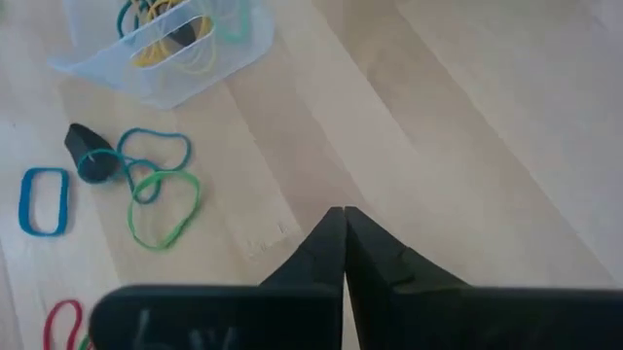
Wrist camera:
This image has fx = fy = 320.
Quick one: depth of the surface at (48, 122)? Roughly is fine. ~28 cm
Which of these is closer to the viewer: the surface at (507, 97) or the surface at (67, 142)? the surface at (507, 97)
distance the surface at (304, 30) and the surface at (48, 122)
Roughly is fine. ~24 cm
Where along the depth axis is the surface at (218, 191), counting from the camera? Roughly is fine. ~23 cm
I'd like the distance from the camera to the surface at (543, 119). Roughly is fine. ~20 cm
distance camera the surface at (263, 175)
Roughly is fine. ~23 cm
